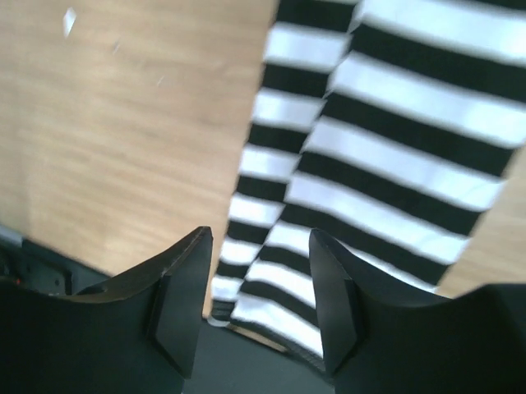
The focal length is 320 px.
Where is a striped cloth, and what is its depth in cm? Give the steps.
Pixel: (415, 131)
Opposite edges: (246, 145), (494, 201)
Size in the image = √((494 − 246)² + (201 − 145)²) = 254 px
True size ≈ 15.5 cm
Distance from the camera = focal length × true size / size in the image = 320 × 15.5 / 254 = 19.5 cm
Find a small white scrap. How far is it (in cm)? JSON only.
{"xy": [70, 16], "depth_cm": 24.6}
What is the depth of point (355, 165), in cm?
20.2
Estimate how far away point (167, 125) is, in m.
0.248
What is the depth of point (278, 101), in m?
0.208
